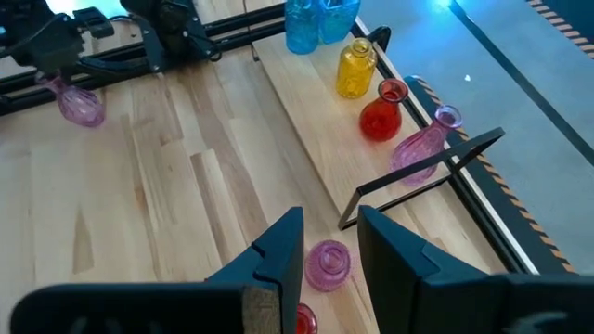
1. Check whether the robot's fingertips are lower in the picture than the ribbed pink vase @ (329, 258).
No.
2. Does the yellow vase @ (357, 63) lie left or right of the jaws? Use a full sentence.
In this image, the yellow vase @ (357, 63) sits on the gripper's right.
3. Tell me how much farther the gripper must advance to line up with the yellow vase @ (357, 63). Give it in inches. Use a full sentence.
For the fingertips to be even with the yellow vase @ (357, 63), the arm must advance 16 inches.
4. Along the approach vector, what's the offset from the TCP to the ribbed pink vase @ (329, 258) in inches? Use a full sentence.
The along-axis distance from the fingertips to the ribbed pink vase @ (329, 258) works out to 8 inches.
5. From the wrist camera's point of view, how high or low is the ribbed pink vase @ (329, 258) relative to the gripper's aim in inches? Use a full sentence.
The tool-frame vertical offset from the gripper line to the ribbed pink vase @ (329, 258) comes out to 7 inches down.
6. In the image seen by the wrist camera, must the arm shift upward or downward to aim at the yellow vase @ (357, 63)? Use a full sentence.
In my own camera frame, to point at the yellow vase @ (357, 63) I have to go up.
